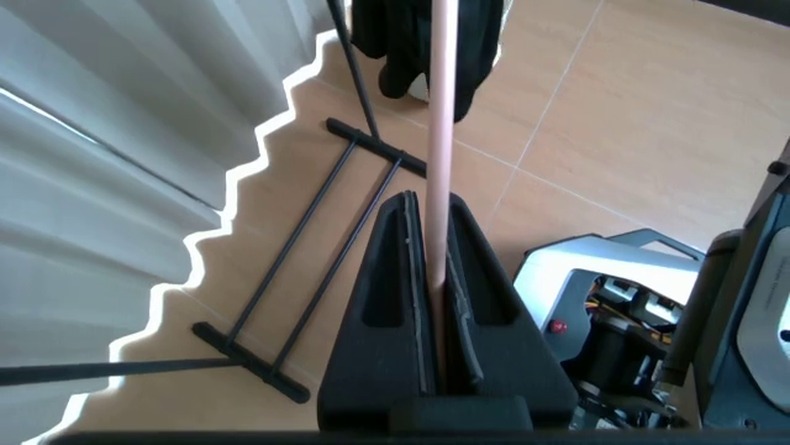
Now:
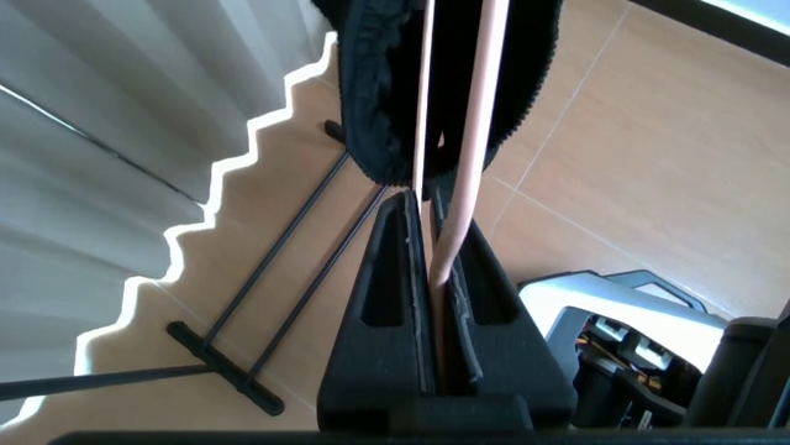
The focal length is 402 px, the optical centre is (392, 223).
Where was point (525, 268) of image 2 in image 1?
[529, 240]
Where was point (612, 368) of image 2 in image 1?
[624, 326]
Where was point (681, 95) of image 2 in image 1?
[671, 61]
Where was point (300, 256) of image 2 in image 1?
[313, 250]
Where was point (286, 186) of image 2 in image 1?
[295, 185]
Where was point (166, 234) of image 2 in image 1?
[185, 241]
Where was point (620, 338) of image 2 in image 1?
[629, 297]
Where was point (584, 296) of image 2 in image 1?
[590, 258]
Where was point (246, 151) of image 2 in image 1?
[257, 157]
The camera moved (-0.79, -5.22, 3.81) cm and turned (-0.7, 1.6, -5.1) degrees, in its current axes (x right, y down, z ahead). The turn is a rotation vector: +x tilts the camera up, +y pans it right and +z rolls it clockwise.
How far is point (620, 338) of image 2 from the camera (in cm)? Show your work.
Match in image 1: (629, 297)
Lens distortion: small
Corrected for the turn = (629, 297) rotated by (0.7, -1.6, 5.1) degrees = (606, 311)
Shift in y = 311 - 338 = -27 px
Pixels from centre = 311 - 223 = 88 px
Depth = (focal length * move down - pixels from centre * move ahead) / shift = (402 * (-5.22) - 88 * 3.81) / (-27) = (-2098.44 - 335.28) / (-27) = -2433.72 / (-27) = 90.1 cm
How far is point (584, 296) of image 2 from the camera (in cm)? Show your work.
Match in image 1: (590, 258)
Lens distortion: small
Corrected for the turn = (590, 258) rotated by (0.7, -1.6, 5.1) degrees = (572, 269)
Shift in y = 269 - 296 = -27 px
Pixels from centre = 269 - 223 = 46 px
Depth = (focal length * move down - pixels from centre * move ahead) / shift = (402 * (-5.22) - 46 * 3.81) / (-27) = (-2098.44 - 175.26) / (-27) = -2273.7 / (-27) = 84.2 cm
